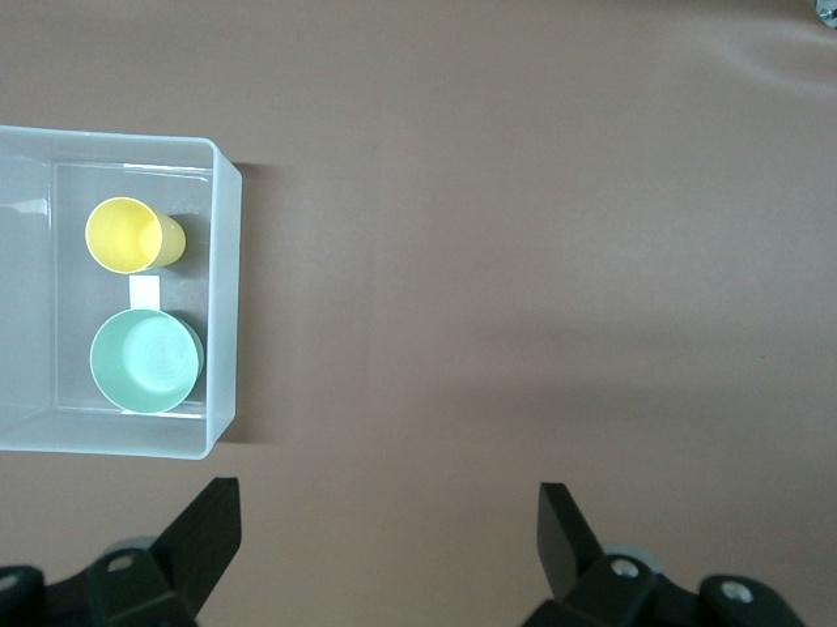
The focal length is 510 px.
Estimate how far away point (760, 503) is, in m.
0.64
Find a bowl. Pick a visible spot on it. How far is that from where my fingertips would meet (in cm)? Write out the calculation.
Where the fingertips would meet: at (390, 510), depth: about 16.4 cm
Bowl: at (144, 359), depth: about 60.1 cm
Forward = object depth - fingertip depth = 60.1 - 16.4 = 43.7 cm
Right of the fingertips: about -32.2 cm
Down from the fingertips: about -1.4 cm
Distance = sqrt(forward^2 + right^2 + down^2) = sqrt(43.7^2 + (-32.2)^2 + (-1.4)^2) = 54.3 cm
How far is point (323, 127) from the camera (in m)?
0.59
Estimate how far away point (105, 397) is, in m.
0.61
